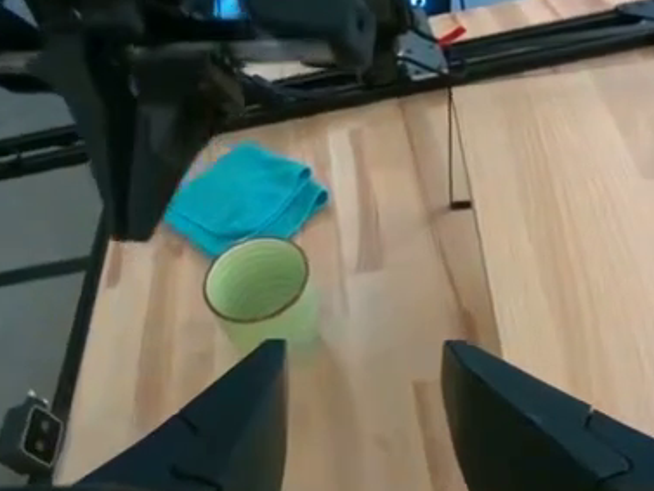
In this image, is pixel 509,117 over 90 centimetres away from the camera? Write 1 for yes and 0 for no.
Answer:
0
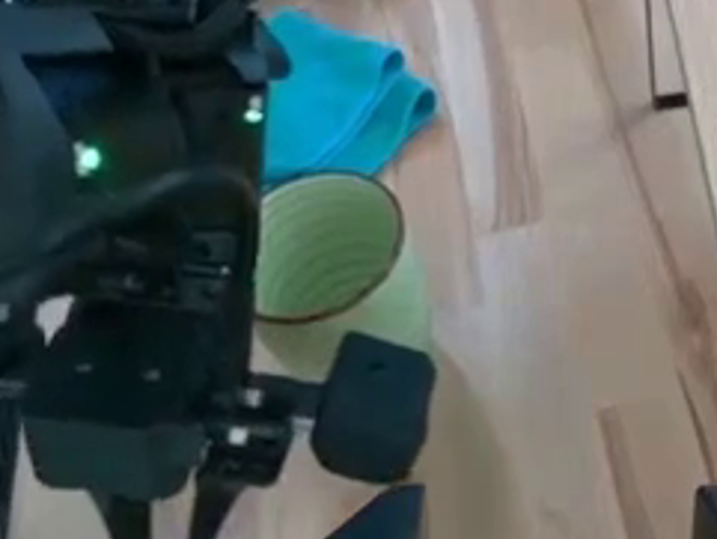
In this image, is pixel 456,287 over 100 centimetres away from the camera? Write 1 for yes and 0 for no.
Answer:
0
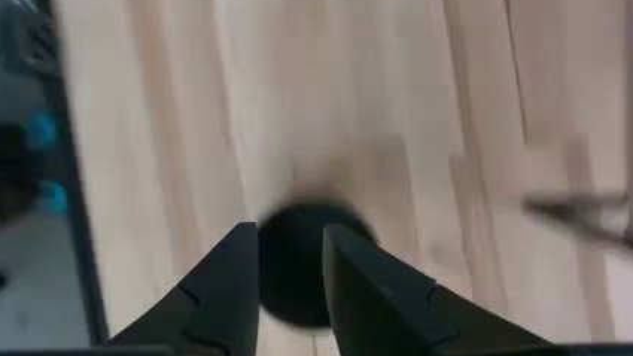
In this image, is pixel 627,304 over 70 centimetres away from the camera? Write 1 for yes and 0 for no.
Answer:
0
